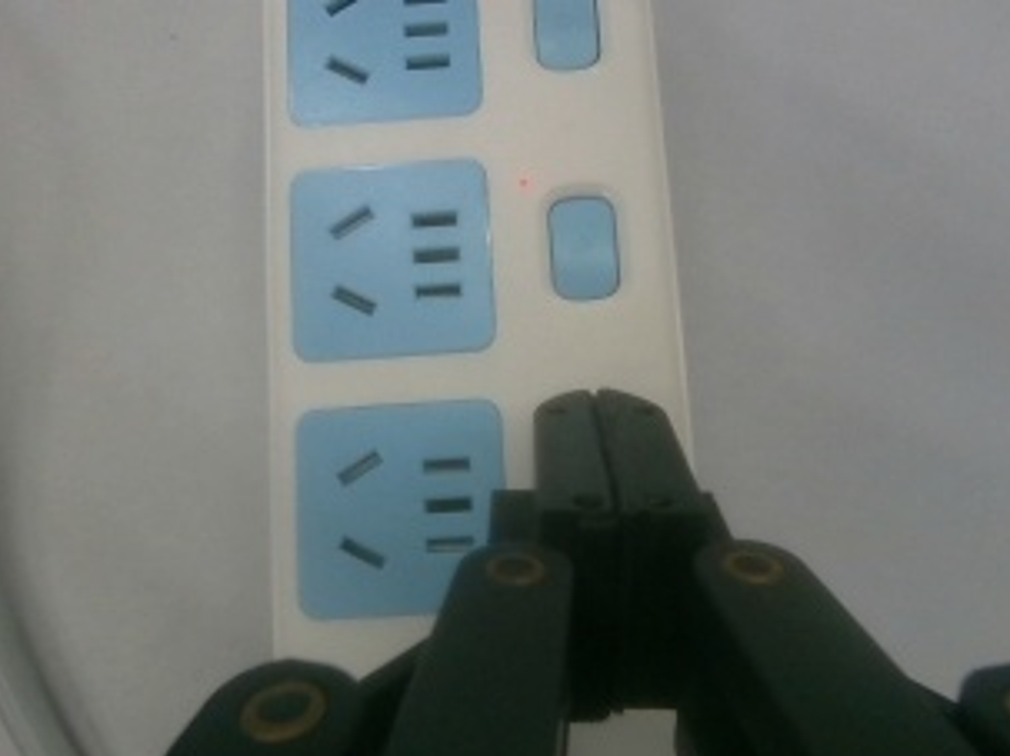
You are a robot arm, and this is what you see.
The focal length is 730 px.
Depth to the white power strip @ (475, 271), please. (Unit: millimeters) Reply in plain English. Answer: That's 122 mm.
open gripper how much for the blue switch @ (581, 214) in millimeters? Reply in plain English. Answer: About 11 mm.
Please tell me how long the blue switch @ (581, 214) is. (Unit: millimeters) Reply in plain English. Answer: Roughly 17 mm at its longest.
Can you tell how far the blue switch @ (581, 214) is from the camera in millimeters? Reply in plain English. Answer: Around 123 mm.
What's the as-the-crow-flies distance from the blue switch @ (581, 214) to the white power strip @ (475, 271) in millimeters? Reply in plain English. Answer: My estimate is 21 mm.
